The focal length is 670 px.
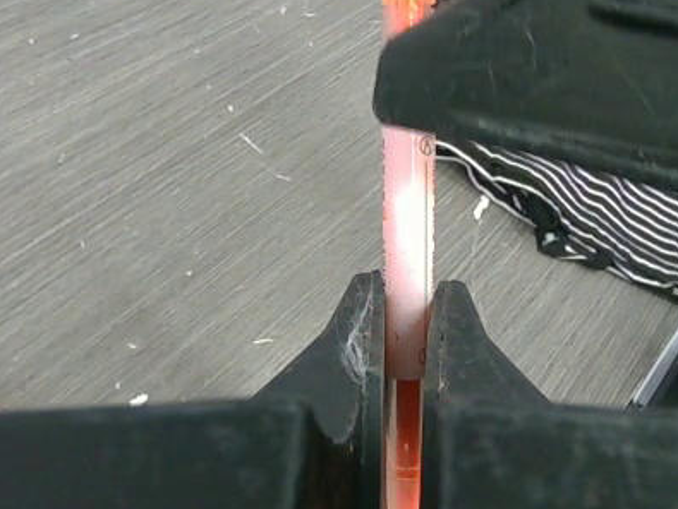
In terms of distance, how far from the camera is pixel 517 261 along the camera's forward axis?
16.34 inches

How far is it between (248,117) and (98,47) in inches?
3.48

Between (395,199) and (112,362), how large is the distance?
0.774 ft

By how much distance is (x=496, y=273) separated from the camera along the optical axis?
407mm

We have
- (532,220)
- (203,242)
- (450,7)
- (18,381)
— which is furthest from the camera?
(532,220)

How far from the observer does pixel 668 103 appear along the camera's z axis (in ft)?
0.302

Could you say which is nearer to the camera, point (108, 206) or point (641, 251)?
point (108, 206)

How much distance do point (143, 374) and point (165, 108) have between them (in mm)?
146

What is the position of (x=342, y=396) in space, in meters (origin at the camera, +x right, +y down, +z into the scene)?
(0.001, 0.018, 0.085)

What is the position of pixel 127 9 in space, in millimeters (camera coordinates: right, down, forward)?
(-121, -142, 394)

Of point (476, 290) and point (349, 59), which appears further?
point (349, 59)

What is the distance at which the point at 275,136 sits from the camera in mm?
393

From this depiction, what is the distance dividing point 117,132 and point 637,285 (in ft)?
1.108

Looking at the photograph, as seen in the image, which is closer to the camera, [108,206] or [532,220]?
[108,206]

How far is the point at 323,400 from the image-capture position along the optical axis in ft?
0.274

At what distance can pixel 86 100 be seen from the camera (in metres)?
0.365

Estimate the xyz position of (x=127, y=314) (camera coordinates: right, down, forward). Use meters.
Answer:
(-0.099, 0.028, 0.331)

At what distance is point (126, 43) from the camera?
1.263 ft

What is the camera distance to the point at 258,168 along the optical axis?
1.253 feet

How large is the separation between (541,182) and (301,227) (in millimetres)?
157

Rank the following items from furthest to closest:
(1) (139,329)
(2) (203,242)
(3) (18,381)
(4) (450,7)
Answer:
(2) (203,242) > (1) (139,329) > (3) (18,381) > (4) (450,7)

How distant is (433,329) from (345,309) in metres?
0.018

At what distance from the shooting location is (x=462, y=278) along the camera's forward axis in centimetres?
39.7
